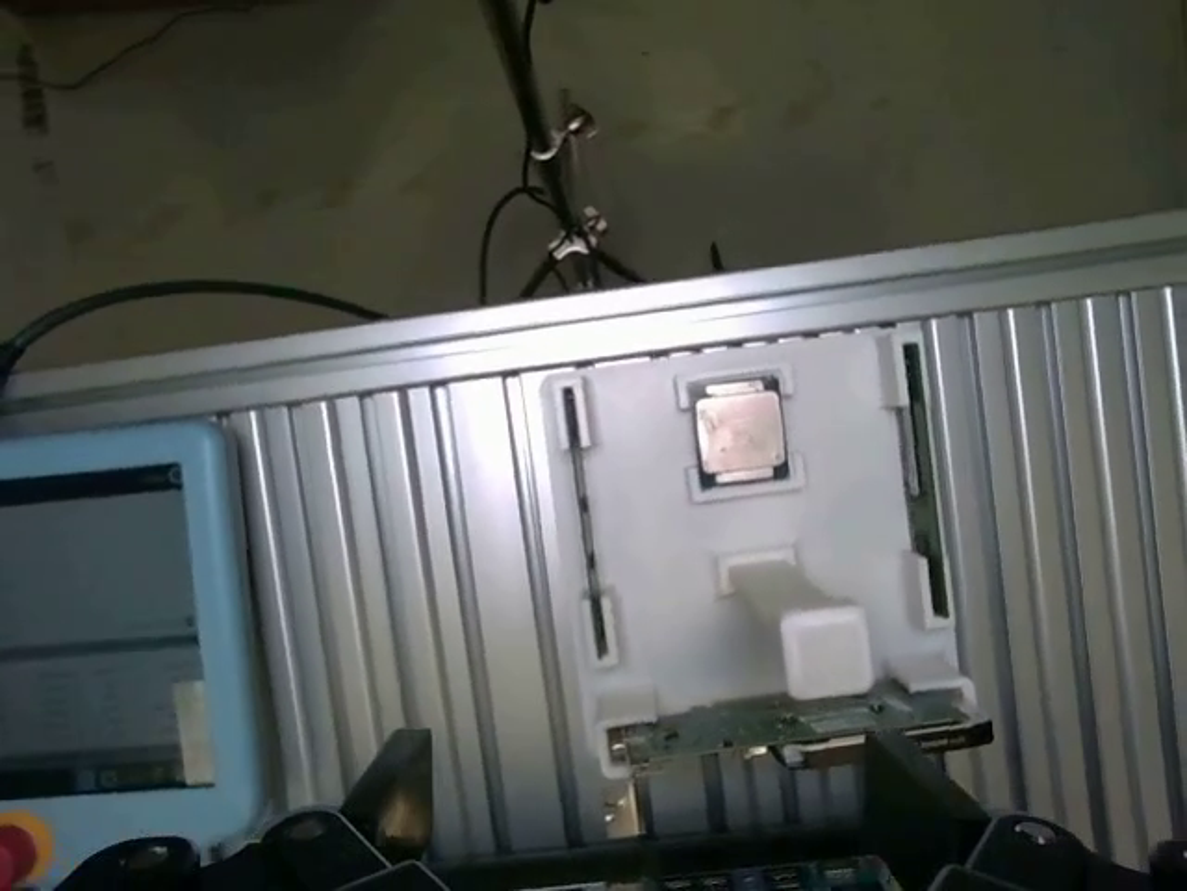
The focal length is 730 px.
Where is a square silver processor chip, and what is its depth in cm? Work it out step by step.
Pixel: (739, 413)
Edge pixels: (734, 380), (745, 482)
Size in the image = √((745 - 734)² + (482 - 380)²) = 103 px
True size ≈ 5.1 cm
Distance = focal length × true size / size in the image = 730 × 5.1 / 103 = 36.1 cm
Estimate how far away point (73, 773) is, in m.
0.370
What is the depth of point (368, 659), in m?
0.397
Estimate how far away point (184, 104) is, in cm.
127.3
